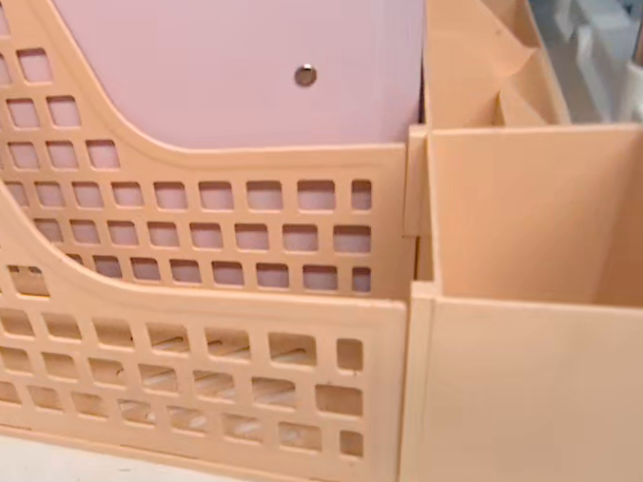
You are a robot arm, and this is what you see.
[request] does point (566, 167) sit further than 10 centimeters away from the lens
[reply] Yes.
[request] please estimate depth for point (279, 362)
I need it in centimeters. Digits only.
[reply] 21.4
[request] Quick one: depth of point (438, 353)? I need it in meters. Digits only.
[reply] 0.200
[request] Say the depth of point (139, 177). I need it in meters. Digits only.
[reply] 0.280
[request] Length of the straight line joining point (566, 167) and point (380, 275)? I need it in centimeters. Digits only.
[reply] 7.6
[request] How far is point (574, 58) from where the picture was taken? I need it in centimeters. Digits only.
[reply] 43.5
